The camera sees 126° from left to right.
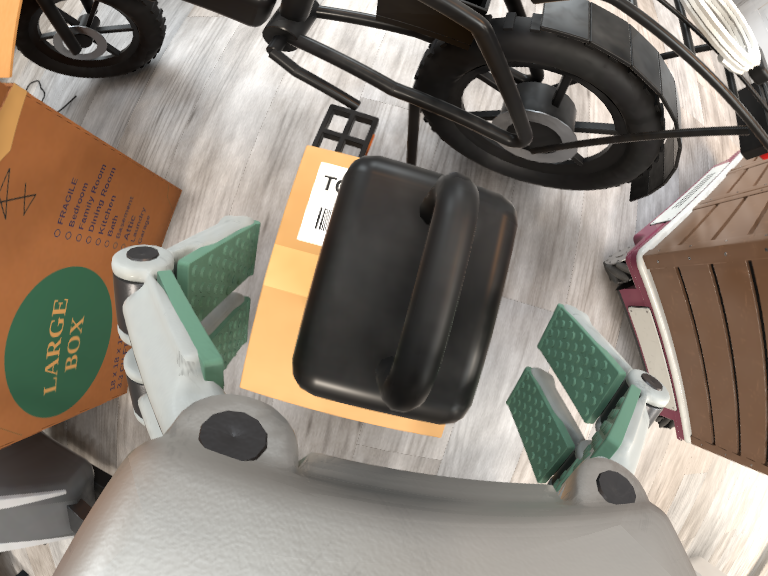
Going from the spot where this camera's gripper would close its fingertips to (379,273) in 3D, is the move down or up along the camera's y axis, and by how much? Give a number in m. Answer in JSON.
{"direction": "up", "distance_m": 0.018}

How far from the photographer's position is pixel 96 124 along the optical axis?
601mm

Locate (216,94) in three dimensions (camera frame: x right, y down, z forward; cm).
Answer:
(-37.0, -42.8, 63.1)

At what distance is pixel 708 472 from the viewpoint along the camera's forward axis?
0.738 meters

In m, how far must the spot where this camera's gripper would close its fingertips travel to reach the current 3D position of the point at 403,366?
0.046

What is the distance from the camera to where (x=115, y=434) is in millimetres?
597

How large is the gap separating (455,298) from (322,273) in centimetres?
5.7

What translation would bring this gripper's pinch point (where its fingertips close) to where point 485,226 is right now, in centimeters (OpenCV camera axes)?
(3.2, -3.6, -0.3)

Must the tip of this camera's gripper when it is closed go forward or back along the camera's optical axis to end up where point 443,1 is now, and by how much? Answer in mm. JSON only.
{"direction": "forward", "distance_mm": 112}

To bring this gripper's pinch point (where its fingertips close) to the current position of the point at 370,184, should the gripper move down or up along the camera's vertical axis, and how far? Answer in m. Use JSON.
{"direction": "up", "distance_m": 0.051}

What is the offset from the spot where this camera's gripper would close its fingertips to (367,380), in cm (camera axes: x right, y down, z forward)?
(-1.1, 1.9, -0.8)

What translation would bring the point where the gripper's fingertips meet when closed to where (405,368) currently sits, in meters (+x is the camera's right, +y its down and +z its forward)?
(0.000, 0.006, -0.046)

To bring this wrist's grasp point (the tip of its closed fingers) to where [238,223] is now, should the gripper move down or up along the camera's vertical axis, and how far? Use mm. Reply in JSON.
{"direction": "up", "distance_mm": 34}

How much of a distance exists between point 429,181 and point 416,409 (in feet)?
0.277

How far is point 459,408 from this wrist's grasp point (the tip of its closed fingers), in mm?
40

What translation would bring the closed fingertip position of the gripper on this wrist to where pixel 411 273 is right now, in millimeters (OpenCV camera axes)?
(4, -18, -6)

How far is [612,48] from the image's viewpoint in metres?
0.241

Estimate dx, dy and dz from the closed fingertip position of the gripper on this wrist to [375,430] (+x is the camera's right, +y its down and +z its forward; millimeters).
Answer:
(-22, 266, 519)

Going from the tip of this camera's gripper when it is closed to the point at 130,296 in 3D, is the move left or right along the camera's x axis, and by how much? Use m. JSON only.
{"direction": "left", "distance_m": 0.061}

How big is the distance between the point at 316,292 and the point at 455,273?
0.059m
